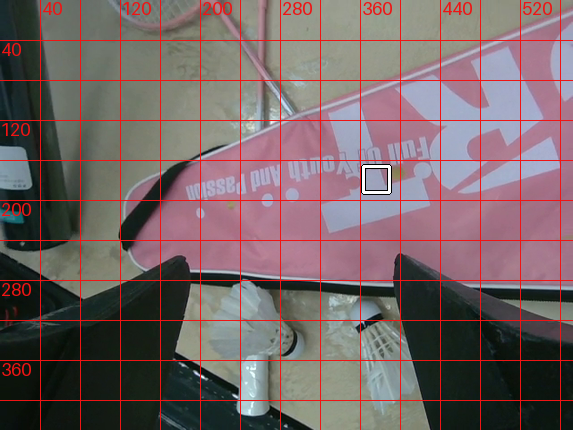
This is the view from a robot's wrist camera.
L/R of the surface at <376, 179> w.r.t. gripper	Right.
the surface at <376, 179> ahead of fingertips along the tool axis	120mm.
